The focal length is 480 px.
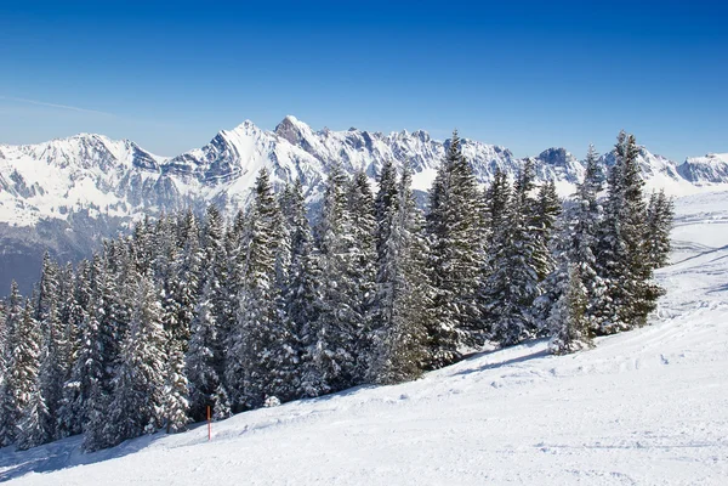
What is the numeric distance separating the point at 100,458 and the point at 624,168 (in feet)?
121

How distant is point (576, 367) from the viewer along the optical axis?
20.4 meters

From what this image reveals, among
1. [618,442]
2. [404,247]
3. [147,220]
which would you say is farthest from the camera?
[147,220]

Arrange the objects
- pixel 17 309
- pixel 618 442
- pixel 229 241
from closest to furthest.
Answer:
1. pixel 618 442
2. pixel 229 241
3. pixel 17 309

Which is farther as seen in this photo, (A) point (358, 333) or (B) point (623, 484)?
(A) point (358, 333)

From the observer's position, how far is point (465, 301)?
97.9ft

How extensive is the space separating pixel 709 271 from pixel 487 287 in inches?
1003

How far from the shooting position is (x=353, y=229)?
102 ft

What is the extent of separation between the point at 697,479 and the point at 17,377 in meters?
53.7

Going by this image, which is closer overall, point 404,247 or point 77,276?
point 404,247

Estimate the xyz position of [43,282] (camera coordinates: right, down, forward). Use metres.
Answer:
(-42.81, 5.26, 63.62)

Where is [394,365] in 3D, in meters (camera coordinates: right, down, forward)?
(1.63, 6.42, 25.09)

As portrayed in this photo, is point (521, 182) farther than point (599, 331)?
Yes

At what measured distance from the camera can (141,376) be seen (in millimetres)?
33250

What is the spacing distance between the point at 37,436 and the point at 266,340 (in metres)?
25.8

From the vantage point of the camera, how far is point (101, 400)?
113 ft

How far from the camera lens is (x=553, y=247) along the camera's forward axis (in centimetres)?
2781

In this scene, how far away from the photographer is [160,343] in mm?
35312

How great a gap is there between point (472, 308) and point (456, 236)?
4644 mm

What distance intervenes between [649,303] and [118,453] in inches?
1292

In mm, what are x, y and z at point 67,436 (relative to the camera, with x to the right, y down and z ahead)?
(-25367, 16549, 40781)

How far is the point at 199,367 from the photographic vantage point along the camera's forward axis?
33219 mm

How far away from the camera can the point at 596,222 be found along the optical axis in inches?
1048
